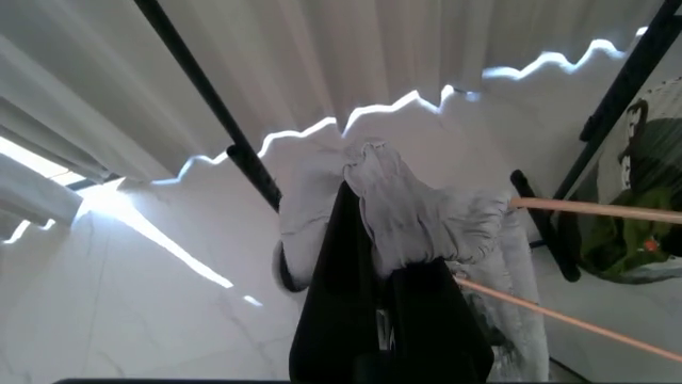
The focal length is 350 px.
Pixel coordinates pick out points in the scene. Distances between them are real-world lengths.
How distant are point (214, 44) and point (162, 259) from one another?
0.853 meters

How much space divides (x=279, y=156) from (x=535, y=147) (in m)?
1.023

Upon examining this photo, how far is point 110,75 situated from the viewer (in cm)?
117.4

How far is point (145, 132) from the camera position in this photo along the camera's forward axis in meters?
1.389

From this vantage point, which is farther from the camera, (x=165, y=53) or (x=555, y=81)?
(x=555, y=81)

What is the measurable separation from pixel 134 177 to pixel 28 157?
0.377 meters

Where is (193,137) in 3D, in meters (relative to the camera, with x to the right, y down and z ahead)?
(-0.625, -0.245, 1.486)

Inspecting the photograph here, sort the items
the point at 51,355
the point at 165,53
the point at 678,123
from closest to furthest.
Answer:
the point at 678,123
the point at 165,53
the point at 51,355

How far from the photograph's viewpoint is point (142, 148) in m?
1.412

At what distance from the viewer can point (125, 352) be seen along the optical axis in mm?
1226

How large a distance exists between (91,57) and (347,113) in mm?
926

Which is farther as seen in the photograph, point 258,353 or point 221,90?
point 221,90

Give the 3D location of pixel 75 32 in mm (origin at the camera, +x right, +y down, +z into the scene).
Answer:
(-785, -482, 1020)

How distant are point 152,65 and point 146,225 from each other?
0.685m

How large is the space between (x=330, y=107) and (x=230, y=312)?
2.841 feet

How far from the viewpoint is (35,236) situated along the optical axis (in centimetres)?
157.3

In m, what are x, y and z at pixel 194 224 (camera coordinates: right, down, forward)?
(-0.599, 0.127, 1.437)

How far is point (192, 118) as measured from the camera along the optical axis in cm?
138.6

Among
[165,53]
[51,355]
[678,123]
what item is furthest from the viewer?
[51,355]

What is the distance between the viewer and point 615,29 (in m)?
1.354

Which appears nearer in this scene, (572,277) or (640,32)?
(572,277)

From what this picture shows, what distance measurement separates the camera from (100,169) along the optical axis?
151.8 centimetres

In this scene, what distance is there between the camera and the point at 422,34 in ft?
4.011
